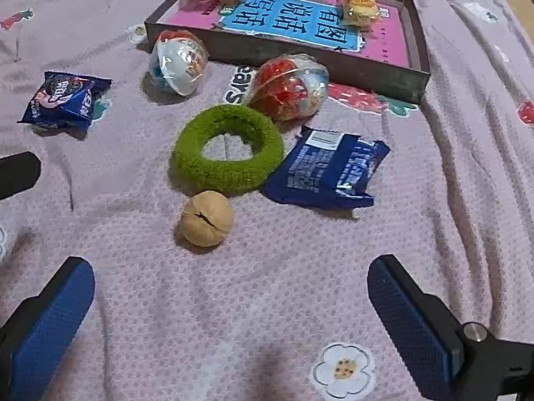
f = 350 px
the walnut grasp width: 2.9 centimeters.
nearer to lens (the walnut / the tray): The walnut.
